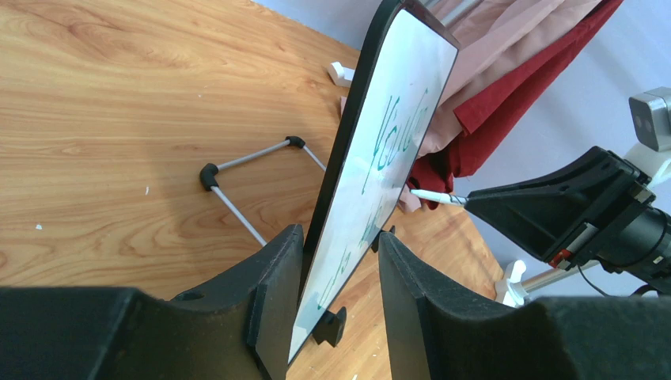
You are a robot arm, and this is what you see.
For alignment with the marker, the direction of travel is right.
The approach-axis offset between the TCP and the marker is 13.0 centimetres.
